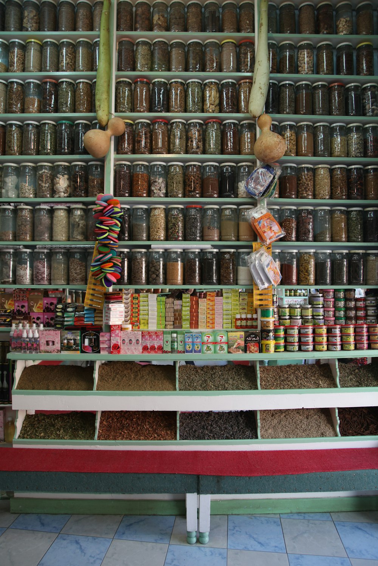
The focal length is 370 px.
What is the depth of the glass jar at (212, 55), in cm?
256.4
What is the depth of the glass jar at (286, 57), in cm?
256.4
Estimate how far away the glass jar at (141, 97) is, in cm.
252.7
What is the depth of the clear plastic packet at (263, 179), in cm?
234.2
